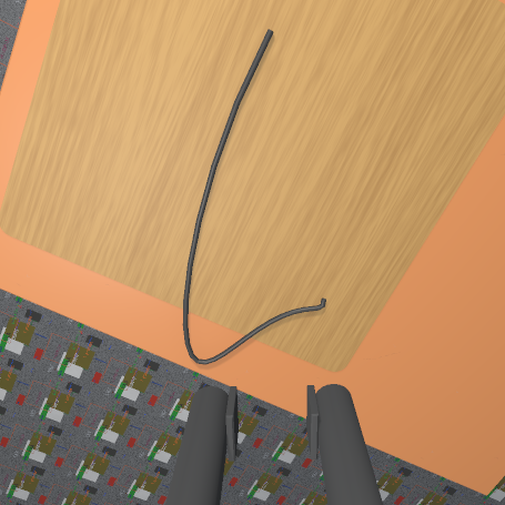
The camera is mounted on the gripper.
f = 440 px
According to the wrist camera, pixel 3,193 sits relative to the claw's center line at 2.6 centimeters up.
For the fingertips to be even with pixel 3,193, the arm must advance 23.2 centimeters.
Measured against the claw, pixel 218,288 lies left.
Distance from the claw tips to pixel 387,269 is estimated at 25.4 centimeters.
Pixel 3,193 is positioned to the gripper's left.
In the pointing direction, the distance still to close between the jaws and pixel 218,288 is 23.1 centimeters.
